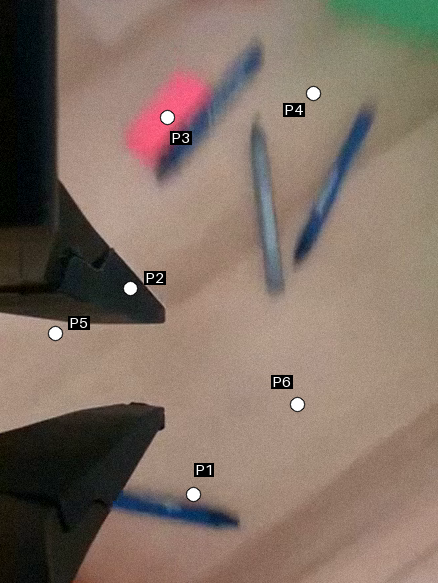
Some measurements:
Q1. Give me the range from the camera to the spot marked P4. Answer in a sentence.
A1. That's 233 millimetres.

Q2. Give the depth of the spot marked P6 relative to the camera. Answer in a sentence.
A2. It's about 200 millimetres away.

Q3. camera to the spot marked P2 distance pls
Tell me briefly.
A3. Roughly 84 millimetres from the viewpoint.

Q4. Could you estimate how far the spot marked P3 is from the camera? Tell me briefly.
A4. About 230 millimetres from the camera.

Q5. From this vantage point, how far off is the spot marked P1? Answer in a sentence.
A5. It's 192 millimetres away.

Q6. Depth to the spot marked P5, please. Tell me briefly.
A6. Maybe 211 millimetres.

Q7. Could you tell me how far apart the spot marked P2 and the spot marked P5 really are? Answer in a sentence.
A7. The distance is about 143 millimetres.

